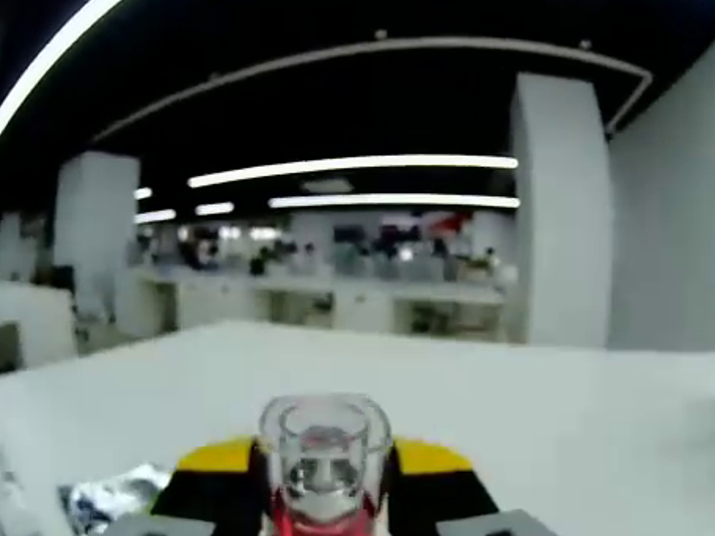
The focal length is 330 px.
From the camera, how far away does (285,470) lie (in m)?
0.083

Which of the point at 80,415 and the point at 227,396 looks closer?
the point at 80,415

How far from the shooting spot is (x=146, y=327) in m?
3.069

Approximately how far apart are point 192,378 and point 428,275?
308.9cm

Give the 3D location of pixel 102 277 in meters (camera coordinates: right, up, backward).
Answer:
(-3.402, -0.057, -3.556)

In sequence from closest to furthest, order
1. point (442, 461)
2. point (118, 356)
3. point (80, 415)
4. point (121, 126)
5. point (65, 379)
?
1. point (442, 461)
2. point (80, 415)
3. point (65, 379)
4. point (118, 356)
5. point (121, 126)

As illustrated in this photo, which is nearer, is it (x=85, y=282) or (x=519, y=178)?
(x=519, y=178)

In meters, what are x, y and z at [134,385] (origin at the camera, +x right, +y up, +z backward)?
(-0.372, -0.193, -0.444)

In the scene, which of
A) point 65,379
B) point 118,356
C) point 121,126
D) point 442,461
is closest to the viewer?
point 442,461

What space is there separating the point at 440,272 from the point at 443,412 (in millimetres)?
3073

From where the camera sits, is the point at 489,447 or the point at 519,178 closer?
the point at 489,447

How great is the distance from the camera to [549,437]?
1.132ft

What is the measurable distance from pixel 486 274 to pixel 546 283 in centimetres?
234.5

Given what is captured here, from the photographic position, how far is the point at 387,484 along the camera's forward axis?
3.46 inches

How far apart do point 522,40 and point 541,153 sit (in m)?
0.925

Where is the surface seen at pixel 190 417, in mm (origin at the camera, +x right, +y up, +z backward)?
(-221, -199, -376)

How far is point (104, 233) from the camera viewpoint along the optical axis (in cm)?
362.2

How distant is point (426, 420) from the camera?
1.373ft

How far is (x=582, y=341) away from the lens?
2174 mm

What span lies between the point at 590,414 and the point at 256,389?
0.547 meters

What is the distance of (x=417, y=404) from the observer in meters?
0.475

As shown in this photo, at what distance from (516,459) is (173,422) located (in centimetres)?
42.7

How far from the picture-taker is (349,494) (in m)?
0.084
